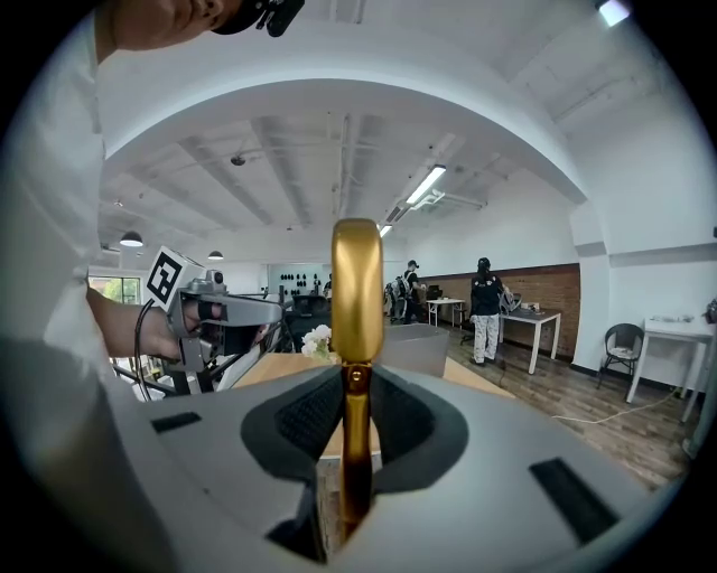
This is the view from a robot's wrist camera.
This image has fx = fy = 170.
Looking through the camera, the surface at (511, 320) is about 2.35 meters away.
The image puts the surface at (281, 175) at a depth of 2.99 meters.
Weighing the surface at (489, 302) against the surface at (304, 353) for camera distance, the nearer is the surface at (304, 353).
